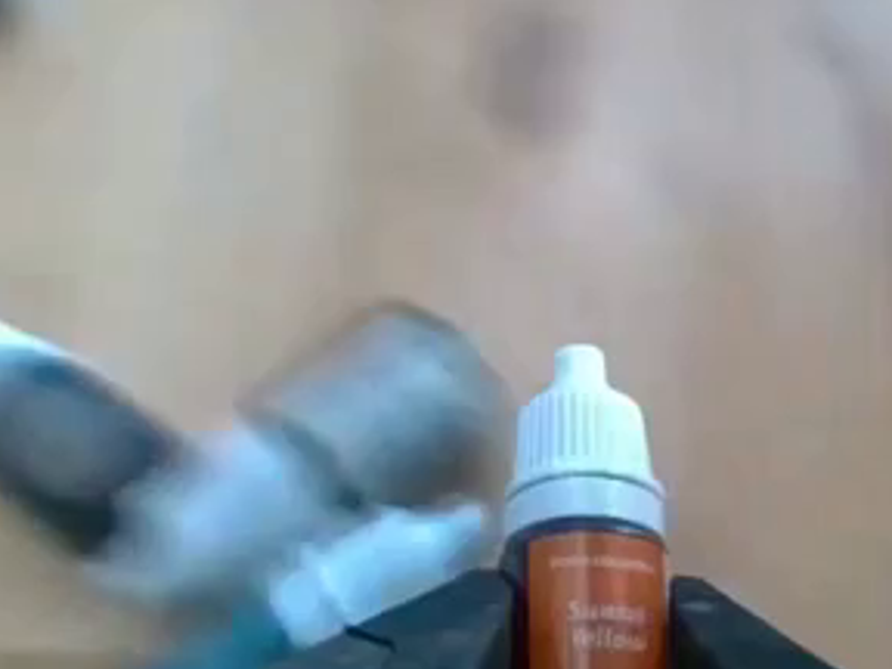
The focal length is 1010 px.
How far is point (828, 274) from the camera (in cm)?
14.6
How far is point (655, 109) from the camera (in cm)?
16.8
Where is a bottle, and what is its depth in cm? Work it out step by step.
Location: (586, 494)
Edges: (506, 564), (664, 558)
Span in the image = sqrt((664 - 506)**2 + (564 - 558)**2) = 158 px
True span ~ 1.6 cm
Depth = focal length * true span / span in the image = 1010 * 1.6 / 158 = 10.2 cm
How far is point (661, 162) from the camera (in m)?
0.16
